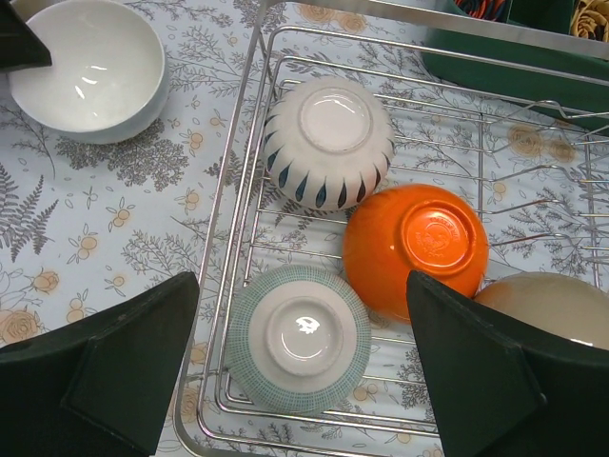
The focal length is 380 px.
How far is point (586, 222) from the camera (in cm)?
36.4
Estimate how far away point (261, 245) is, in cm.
31.4
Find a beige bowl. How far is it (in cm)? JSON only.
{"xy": [557, 304], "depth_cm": 22.1}
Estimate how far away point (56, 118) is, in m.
0.30
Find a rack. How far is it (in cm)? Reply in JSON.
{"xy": [257, 228], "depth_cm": 33.0}
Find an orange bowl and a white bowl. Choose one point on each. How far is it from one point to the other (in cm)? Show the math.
Orange bowl: at (411, 228), depth ≈ 25.9 cm
White bowl: at (328, 152), depth ≈ 27.2 cm
Difference across the image ≈ 7.9 cm
Depth difference = 27.2 - 25.9 = 1.3 cm
Distance = √(difference across the image² + depth difference²) = √(7.9² + 1.3²) = 8.0 cm
